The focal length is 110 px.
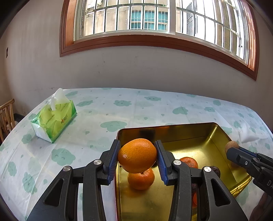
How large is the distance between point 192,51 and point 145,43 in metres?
0.26

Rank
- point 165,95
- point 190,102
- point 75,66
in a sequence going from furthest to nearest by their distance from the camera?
point 75,66 → point 165,95 → point 190,102

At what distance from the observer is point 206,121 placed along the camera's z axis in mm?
299

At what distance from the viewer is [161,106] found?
1.211ft

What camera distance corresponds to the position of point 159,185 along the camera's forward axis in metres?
0.14

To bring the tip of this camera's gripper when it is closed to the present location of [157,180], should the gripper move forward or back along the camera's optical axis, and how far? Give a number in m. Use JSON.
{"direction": "forward", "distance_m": 0.021}

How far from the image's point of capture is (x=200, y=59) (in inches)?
18.05

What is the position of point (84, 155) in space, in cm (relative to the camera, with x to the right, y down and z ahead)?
(-10.8, 8.4, 18.6)

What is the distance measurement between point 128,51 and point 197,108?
1.487 ft

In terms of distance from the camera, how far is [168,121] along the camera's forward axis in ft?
0.96

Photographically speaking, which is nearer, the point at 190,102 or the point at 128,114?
the point at 128,114

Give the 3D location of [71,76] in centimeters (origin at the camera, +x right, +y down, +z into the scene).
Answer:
(-47.6, -28.0, 61.0)

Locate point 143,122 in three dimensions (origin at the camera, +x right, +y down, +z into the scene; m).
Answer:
(0.016, 0.020, 0.287)

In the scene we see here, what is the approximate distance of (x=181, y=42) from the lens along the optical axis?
1.391 feet

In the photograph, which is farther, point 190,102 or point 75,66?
point 75,66

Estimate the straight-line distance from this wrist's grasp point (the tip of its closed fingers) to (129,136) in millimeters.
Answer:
68

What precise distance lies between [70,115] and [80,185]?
0.20 meters

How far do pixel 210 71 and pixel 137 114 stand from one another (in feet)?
1.78

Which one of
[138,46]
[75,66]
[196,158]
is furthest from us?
[75,66]

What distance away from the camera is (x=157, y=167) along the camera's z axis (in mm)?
173

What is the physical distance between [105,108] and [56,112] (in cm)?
16.5

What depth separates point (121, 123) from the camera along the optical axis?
0.28 metres

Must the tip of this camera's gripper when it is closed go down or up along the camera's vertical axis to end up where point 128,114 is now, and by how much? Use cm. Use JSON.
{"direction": "up", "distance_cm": 3.6}

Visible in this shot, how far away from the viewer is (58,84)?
0.65 meters

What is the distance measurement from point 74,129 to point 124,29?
0.77 metres

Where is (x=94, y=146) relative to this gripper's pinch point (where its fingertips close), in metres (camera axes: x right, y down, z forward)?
(-0.094, 0.033, 0.080)
